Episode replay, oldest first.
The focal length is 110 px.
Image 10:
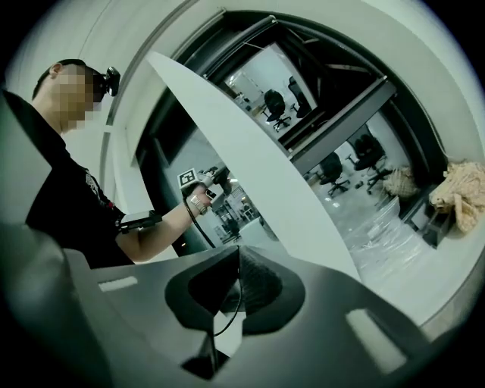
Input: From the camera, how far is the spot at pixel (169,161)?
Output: 1118 millimeters
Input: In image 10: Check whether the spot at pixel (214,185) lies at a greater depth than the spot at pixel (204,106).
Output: yes
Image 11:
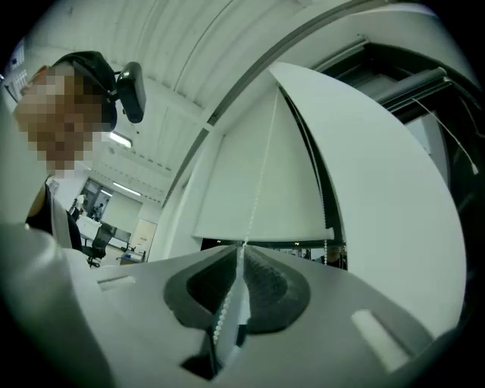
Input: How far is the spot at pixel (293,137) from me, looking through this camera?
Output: 371 millimeters
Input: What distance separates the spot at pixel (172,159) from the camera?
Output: 2047 millimeters
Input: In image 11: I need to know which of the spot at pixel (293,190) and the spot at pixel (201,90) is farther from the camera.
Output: the spot at pixel (201,90)
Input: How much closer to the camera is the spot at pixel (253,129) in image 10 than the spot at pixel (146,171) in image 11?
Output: 2365 millimeters
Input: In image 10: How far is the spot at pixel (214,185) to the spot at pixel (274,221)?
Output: 232 millimeters
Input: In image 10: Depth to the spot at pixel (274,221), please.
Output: 187 millimeters
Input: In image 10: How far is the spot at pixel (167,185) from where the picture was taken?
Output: 1025 millimeters
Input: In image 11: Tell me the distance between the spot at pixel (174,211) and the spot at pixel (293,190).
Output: 2261 millimeters
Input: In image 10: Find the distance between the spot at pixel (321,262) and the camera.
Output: 156 millimeters
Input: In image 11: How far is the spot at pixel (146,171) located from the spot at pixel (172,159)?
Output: 1278 millimeters
